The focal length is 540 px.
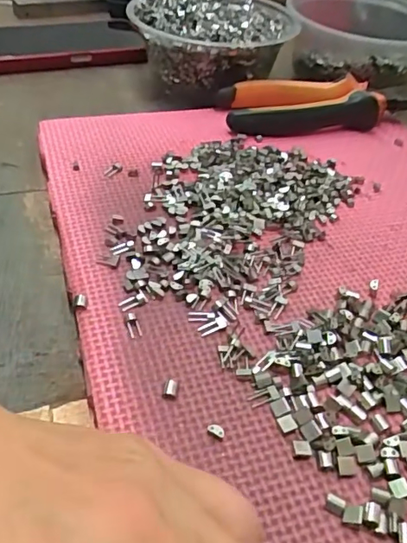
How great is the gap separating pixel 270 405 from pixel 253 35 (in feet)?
0.954

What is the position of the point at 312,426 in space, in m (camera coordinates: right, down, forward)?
(0.042, 0.059, 0.208)

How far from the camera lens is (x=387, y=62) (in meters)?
0.431

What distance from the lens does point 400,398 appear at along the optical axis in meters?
0.222

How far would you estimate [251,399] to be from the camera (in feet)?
0.713

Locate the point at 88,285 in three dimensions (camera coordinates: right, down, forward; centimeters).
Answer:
(-5.5, 0.7, 25.5)

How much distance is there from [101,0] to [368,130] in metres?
0.358

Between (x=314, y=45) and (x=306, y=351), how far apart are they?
0.328m

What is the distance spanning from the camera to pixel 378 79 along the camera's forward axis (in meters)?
0.422

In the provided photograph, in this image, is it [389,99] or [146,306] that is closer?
[146,306]

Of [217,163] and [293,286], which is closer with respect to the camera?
[293,286]

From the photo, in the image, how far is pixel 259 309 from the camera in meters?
0.252

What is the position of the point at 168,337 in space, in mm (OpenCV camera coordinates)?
(-15, 29, 237)

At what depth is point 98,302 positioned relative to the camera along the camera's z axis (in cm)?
24.8

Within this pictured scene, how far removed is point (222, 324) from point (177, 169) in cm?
12.5

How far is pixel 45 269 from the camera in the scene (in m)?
0.279

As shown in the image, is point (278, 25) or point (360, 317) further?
point (278, 25)

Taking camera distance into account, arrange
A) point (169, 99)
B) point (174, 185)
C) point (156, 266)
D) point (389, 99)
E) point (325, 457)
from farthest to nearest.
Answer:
point (169, 99) > point (389, 99) > point (174, 185) > point (156, 266) > point (325, 457)

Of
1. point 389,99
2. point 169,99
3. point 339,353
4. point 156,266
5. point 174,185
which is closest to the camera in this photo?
point 339,353

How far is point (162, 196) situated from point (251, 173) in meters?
0.061

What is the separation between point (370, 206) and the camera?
0.329 m

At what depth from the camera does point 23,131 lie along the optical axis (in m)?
0.376

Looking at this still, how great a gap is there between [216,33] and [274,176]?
140 millimetres
